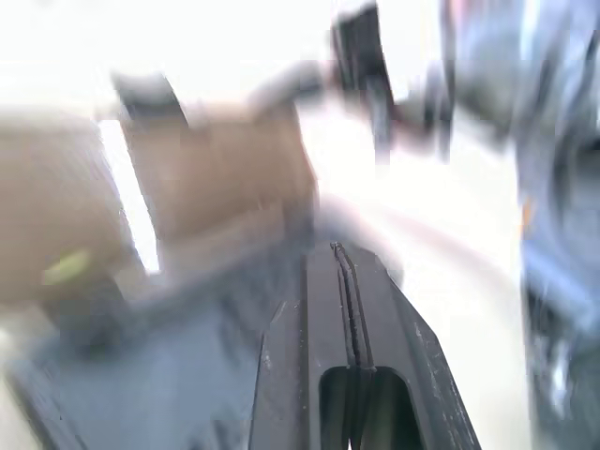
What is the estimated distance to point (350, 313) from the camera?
0.066 metres

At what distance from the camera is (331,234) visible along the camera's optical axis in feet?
0.946

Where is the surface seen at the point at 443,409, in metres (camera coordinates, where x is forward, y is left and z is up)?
(0.054, -0.021, -0.027)

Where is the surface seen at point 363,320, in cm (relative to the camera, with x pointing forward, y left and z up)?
(6.4, -1.1, -1.6)

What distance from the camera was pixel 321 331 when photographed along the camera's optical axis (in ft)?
0.203

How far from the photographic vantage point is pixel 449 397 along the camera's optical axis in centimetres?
5.6

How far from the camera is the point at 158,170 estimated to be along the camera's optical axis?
0.242 meters

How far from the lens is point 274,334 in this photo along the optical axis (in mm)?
65

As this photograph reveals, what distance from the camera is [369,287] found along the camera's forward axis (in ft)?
0.234

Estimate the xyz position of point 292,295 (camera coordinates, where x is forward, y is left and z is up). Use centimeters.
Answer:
(7.2, 0.2, -1.4)

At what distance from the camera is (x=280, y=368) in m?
0.058

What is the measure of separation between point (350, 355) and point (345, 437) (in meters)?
0.016

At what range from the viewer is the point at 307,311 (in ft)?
0.216

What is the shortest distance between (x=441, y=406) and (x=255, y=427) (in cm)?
2.7
